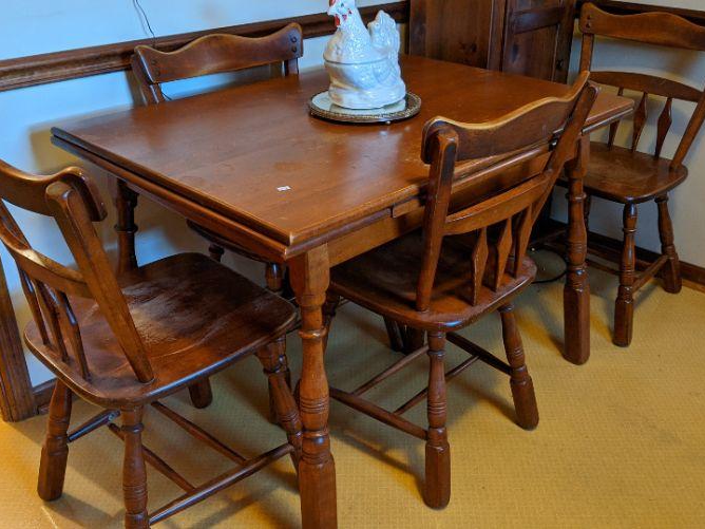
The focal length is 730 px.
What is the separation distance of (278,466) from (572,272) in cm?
96

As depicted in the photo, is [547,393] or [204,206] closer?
[204,206]

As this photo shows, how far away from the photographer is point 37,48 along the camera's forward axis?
5.57 feet

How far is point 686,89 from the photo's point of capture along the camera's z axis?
2.24m

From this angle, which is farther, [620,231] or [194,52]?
[620,231]

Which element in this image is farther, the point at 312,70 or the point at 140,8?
the point at 312,70

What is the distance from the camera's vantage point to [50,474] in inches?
64.7

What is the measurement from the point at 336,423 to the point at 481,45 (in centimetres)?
122

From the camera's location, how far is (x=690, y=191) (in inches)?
97.0

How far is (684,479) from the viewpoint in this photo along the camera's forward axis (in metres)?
1.74

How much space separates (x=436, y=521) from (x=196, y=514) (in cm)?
54

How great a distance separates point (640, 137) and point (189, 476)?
1810mm

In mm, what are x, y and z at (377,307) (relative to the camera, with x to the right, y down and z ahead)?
(52, 91, 1540)

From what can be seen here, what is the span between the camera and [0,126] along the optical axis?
5.56ft

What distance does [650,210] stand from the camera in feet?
8.38

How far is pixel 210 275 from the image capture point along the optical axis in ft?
5.42

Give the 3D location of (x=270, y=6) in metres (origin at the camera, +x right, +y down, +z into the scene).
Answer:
(-0.24, -0.74, 2.11)

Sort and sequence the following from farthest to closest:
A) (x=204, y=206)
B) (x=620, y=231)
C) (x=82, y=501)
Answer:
1. (x=620, y=231)
2. (x=82, y=501)
3. (x=204, y=206)

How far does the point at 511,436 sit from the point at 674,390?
528 millimetres

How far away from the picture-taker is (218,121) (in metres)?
1.69

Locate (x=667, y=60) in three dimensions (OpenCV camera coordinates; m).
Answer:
(1.03, -0.66, 2.38)

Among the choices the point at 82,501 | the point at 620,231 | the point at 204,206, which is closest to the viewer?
the point at 204,206

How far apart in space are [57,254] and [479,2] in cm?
142
